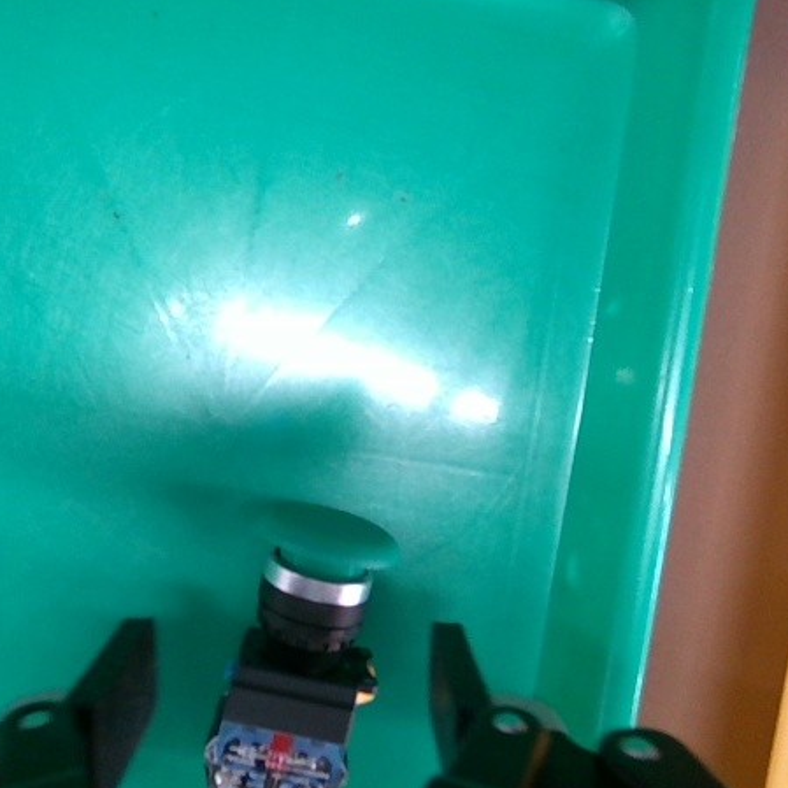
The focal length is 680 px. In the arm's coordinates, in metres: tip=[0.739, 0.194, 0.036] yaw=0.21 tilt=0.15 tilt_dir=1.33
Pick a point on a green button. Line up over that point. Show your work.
Green button: pixel (302, 643)
Where the gripper would land: (296, 638)
Error right in the image: about 0.002 m
Error up in the image: about -0.001 m
Image right, in the arm's axes = (cos(yaw), sin(yaw)) = (cos(0.21), sin(0.21)) = (0.978, 0.208)
Image up, in the arm's axes = (-sin(yaw), cos(yaw)) = (-0.208, 0.978)
Move = error right * image right + error up * image up = 0.002 * (0.978, 0.208) + (-0.001) * (-0.208, 0.978) = (0.002, -0.001) m
Target = tip + move = (0.739, 0.194) + (0.002, -0.001) = (0.741, 0.193) m
Length of the move = sqrt(0.002^2 + (-0.001)^2) = 0.002 m
Already lined up (within 0.02 m)? 0.002 < 0.02, so yes
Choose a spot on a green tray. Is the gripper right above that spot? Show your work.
Green tray: pixel (214, 248)
Where the gripper would land: (296, 638)
Error right in the image: about -0.022 m
Error up in the image: about 0.107 m
Image right, in the arm's axes = (cos(yaw), sin(yaw)) = (cos(0.21), sin(0.21)) = (0.978, 0.208)
Image up, in the arm's axes = (-sin(yaw), cos(yaw)) = (-0.208, 0.978)
Move = error right * image right + error up * image up = -0.022 * (0.978, 0.208) + 0.107 * (-0.208, 0.978) = (-0.044, 0.100) m
Target = tip + move = (0.739, 0.194) + (-0.044, 0.100) = (0.695, 0.294) m
Length of the move = sqrt((-0.044)^2 + 0.100^2) = 0.109 m
Lined up (within 0.02 m)? 0.109 >= 0.02, so no
